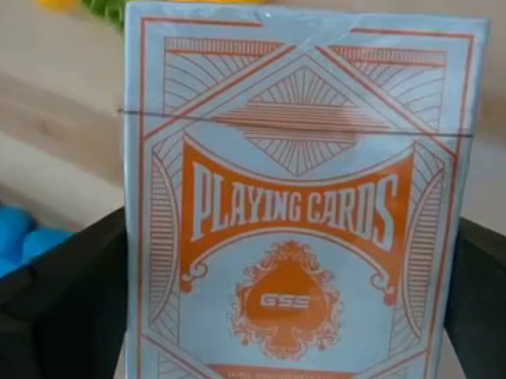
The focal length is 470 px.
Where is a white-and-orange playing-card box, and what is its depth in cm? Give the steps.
Pixel: (302, 108)
Edge pixels: (127, 203), (459, 203)
Size in the image = 459 - 127 = 332 px
Real size ≈ 6.3 cm
Distance from the camera = focal length * real size / size in the image = 470 * 6.3 / 332 = 8.9 cm
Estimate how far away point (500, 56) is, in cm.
18.4
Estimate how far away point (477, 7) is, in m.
0.182
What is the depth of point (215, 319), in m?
0.092
